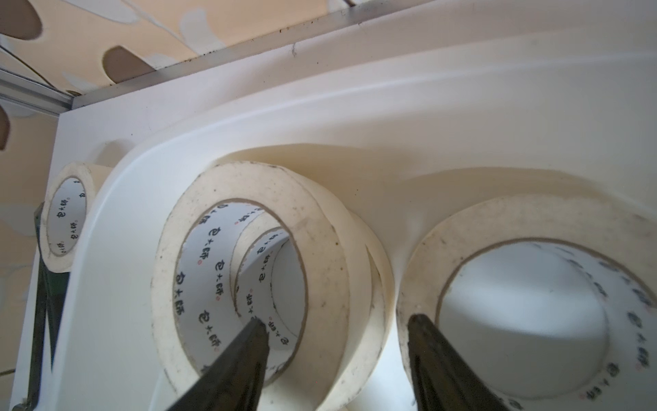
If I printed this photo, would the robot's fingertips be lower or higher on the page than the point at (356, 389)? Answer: higher
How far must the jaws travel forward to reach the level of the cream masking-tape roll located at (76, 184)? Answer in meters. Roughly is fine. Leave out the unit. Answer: 0.18
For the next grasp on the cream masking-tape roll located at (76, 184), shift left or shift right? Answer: left
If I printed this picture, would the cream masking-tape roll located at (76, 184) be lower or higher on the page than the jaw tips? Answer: higher
